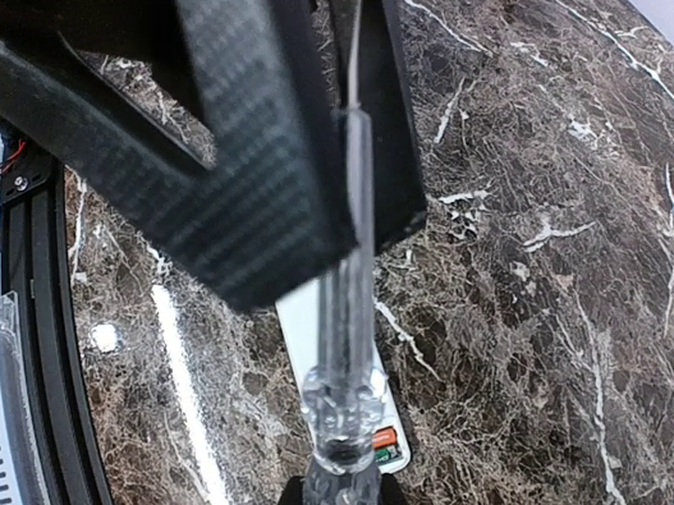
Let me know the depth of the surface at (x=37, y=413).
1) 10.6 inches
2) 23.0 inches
1
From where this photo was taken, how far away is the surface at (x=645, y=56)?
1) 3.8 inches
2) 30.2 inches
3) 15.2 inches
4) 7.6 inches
3
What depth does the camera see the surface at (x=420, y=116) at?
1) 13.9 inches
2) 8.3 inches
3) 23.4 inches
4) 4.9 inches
1
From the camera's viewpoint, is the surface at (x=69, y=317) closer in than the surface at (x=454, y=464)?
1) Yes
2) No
2
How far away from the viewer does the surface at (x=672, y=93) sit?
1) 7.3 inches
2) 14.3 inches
2
